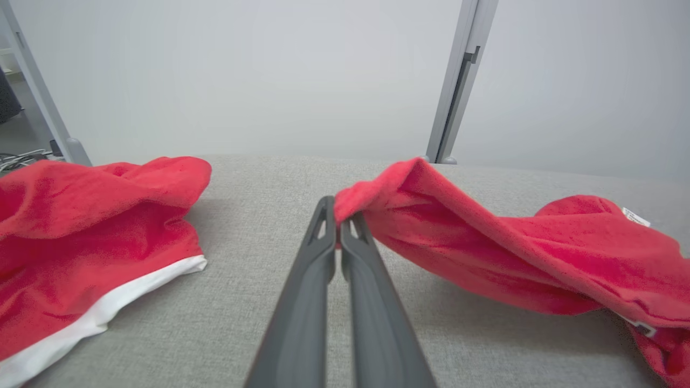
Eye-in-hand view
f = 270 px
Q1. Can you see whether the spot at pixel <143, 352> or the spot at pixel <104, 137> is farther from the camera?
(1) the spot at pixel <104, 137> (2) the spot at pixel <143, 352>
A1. (1) the spot at pixel <104, 137>

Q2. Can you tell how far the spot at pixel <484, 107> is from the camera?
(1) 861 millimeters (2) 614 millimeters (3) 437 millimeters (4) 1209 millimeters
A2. (2) 614 millimeters

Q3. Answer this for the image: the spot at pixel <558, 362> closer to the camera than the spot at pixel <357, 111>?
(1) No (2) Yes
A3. (2) Yes

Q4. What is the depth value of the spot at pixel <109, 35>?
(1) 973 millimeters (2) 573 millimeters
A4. (2) 573 millimeters

